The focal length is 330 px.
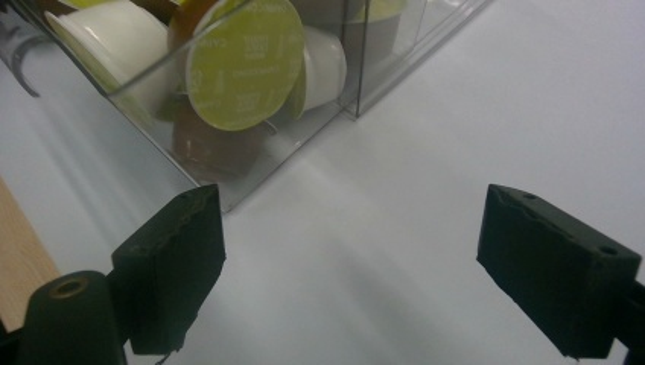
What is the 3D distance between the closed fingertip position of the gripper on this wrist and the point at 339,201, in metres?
0.067

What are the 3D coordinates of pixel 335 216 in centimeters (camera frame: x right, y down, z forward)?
(0.7, 1.8, 17.5)

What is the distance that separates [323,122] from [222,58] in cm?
10.0

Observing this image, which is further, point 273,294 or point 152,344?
point 273,294

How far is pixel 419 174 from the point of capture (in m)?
0.186

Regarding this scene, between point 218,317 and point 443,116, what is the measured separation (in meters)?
0.169

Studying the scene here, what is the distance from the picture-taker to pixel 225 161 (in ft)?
0.512

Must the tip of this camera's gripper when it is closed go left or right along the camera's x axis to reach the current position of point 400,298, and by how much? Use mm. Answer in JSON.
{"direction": "right", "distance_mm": 28}

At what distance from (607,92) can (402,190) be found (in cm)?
15.4

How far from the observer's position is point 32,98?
0.737 ft

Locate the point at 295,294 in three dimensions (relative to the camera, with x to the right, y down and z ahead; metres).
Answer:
(-0.012, 0.053, 0.157)

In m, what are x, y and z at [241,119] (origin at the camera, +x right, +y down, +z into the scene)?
(-0.033, -0.025, 0.134)

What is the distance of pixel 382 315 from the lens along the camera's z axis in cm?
15.2

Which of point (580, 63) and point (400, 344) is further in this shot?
point (580, 63)

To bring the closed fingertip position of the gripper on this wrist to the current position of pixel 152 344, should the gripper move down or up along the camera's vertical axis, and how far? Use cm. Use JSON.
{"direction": "down", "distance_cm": 2.5}

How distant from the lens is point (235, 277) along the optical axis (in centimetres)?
16.2

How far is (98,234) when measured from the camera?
17.5cm

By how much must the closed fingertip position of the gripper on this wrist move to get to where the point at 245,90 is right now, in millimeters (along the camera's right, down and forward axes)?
(-38, -41, 14)

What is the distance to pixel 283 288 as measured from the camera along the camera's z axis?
6.25 inches

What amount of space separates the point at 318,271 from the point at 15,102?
23.6 centimetres

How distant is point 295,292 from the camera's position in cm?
15.8

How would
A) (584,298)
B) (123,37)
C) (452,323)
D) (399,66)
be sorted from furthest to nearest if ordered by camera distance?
1. (399,66)
2. (452,323)
3. (123,37)
4. (584,298)

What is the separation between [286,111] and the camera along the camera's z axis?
178 mm

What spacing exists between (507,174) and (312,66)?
0.402ft

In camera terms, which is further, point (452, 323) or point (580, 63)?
point (580, 63)

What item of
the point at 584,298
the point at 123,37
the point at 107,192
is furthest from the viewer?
the point at 107,192

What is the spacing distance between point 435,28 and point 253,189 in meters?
0.171
